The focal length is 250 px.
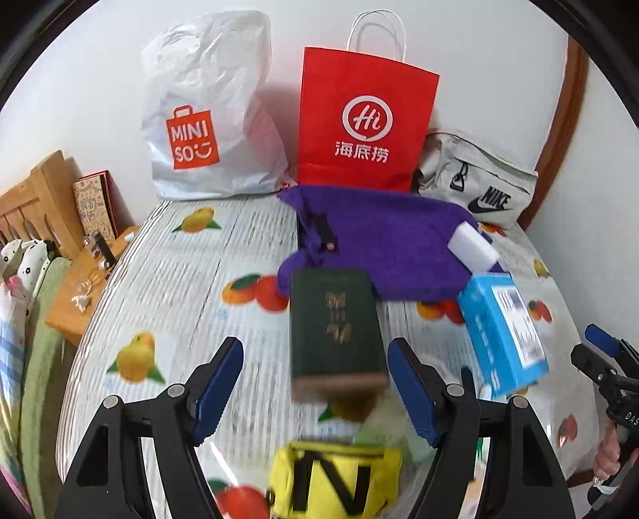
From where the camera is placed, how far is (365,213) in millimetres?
410

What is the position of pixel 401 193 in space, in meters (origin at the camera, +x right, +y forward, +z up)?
(0.157, 0.413, 0.154)

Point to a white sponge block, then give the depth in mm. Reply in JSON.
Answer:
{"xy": [473, 248], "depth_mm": 311}

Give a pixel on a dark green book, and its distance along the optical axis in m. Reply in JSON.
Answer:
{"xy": [334, 319], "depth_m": 0.206}

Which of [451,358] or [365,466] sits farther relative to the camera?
[451,358]

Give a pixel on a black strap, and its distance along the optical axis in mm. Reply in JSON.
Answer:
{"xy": [322, 230], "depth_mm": 366}

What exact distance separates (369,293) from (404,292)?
2.97 inches

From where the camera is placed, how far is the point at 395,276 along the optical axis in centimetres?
32.1

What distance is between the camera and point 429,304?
0.303m

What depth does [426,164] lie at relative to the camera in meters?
0.427

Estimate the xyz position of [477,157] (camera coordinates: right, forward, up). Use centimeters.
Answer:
(32.8, 37.4, 24.2)

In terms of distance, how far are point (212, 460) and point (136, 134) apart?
669mm

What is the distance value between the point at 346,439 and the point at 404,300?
0.178 m

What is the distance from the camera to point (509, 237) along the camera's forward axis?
45.7 cm

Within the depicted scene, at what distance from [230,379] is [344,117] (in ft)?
1.334

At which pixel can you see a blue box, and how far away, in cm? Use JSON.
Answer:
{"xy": [503, 327], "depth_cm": 22.0}

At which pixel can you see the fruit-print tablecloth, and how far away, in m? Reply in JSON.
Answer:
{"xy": [180, 280], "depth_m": 0.288}

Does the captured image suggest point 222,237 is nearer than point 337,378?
No

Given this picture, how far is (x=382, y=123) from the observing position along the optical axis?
34.6 cm

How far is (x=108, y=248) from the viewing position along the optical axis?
1.530ft

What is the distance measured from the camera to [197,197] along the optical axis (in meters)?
0.386

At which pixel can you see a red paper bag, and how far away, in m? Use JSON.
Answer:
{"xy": [364, 124], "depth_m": 0.351}

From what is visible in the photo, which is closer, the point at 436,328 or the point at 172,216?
the point at 436,328
